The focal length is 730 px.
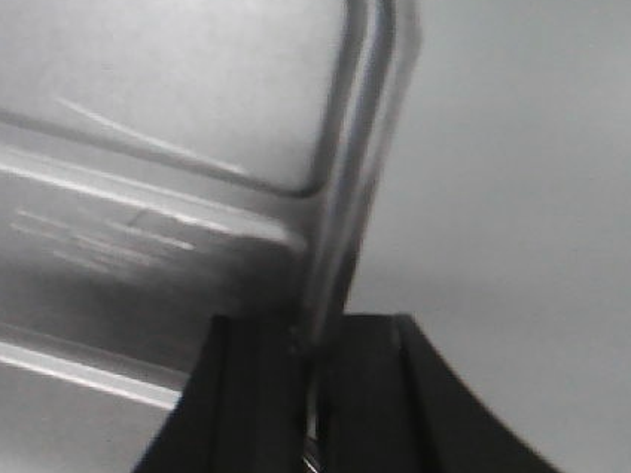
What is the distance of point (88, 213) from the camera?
12.5 cm

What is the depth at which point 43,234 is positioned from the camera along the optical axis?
0.13 metres

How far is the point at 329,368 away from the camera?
0.10 m

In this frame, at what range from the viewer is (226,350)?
0.339ft

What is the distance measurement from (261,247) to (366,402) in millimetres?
38

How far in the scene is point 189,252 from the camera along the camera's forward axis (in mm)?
125

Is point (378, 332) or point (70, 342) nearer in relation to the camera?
point (378, 332)

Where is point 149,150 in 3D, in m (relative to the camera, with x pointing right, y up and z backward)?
(-0.028, 0.014, -0.121)

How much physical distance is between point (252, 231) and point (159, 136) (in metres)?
0.02

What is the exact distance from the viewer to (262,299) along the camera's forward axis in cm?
12.5

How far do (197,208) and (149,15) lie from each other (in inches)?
1.28

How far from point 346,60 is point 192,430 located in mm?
60

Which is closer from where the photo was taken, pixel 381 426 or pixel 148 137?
pixel 381 426

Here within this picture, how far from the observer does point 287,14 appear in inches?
4.37

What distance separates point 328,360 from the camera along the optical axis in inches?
4.13

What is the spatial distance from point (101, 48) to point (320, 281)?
0.05 m

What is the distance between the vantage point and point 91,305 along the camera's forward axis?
0.14 meters

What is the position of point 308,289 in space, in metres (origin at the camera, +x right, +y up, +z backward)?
(-0.001, -0.009, -0.121)

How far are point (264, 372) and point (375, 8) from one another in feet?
0.18

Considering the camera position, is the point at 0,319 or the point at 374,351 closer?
the point at 374,351

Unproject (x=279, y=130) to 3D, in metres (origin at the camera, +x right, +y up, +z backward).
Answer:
(-0.006, 0.017, -0.118)
